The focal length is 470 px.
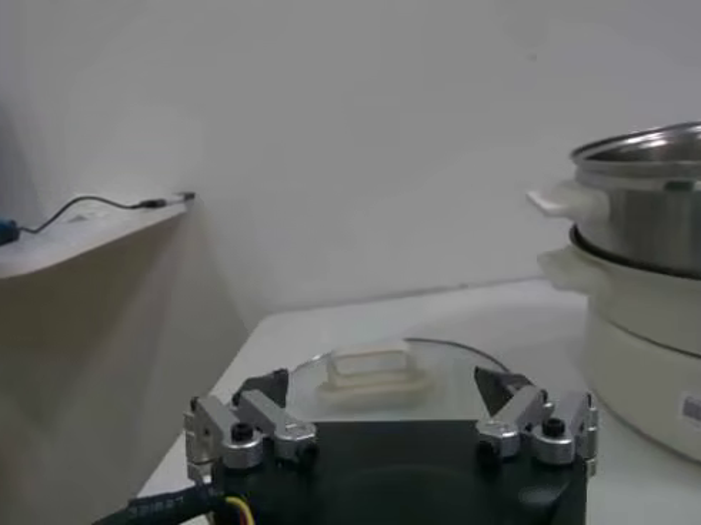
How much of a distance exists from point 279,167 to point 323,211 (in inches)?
3.82

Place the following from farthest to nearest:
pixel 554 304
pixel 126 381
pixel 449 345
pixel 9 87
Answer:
pixel 126 381 → pixel 9 87 → pixel 554 304 → pixel 449 345

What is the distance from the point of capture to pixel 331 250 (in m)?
0.765

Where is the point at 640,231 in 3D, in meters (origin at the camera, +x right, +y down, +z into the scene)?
(0.198, -0.021, 0.315)

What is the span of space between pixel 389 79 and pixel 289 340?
0.403 metres

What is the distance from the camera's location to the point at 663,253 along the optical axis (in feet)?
0.992

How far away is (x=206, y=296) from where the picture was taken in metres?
0.817

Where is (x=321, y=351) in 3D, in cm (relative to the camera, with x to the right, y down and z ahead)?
(-3.8, 12.0, 63.0)

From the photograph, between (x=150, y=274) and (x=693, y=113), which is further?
(x=150, y=274)

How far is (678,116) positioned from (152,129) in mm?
779

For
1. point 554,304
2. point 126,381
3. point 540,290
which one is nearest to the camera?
point 554,304

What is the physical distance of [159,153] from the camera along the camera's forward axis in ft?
2.476

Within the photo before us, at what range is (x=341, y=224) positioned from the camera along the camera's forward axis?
750 millimetres

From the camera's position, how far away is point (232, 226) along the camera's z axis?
77.4cm

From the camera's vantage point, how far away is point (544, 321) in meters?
0.591

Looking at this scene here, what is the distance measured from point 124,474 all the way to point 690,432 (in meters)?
0.994

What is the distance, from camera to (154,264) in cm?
81.2

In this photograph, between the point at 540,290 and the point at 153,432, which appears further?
the point at 153,432

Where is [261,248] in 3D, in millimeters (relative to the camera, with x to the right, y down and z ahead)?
(-146, -22, 780)

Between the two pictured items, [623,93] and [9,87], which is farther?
[9,87]

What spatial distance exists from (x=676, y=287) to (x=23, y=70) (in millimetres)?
911

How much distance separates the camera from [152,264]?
812 mm

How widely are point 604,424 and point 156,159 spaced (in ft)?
2.333
